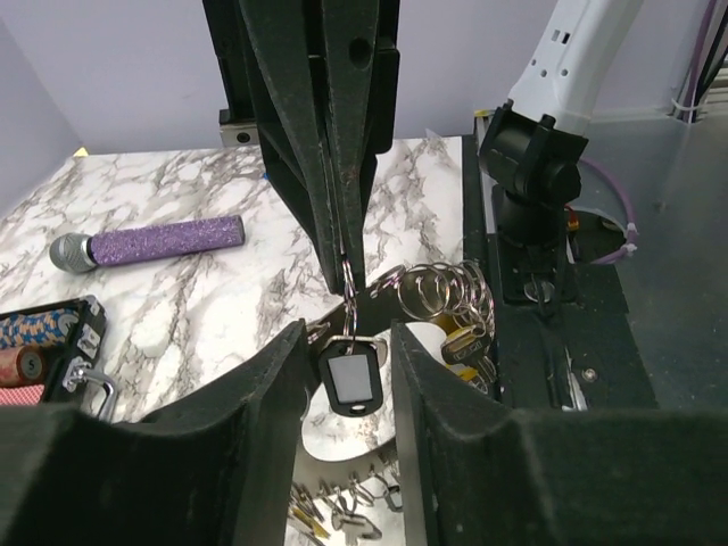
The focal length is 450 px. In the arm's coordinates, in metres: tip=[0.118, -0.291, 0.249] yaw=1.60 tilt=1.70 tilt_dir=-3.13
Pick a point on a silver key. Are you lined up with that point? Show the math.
Silver key: at (357, 528)
Spot straight below the gripper: (357, 370)
Offset right in the picture ≈ -0.036 m
Offset up in the picture ≈ 0.015 m (as if seen from straight overhead; perspective puts the point's pixel below the landing spot)
Picture right, in the arm's axes = (cos(yaw), sin(yaw)) = (cos(1.60), sin(1.60)) = (-0.029, 1.000)
Picture up, in the arm's axes = (-sin(yaw), cos(yaw)) = (-1.000, -0.029)
Move = offset right · picture right + offset up · picture up = -0.036 · (-0.029, 1.000) + 0.015 · (-1.000, -0.029) = (-0.014, -0.036) m
Target = tip + move = (0.118, -0.291) + (-0.014, -0.036) = (0.104, -0.327) m
Distance to move = √((-0.014)² + (-0.036)²) = 0.039 m
Lined up (within 0.02 m)? 0.039 ≥ 0.02, so no
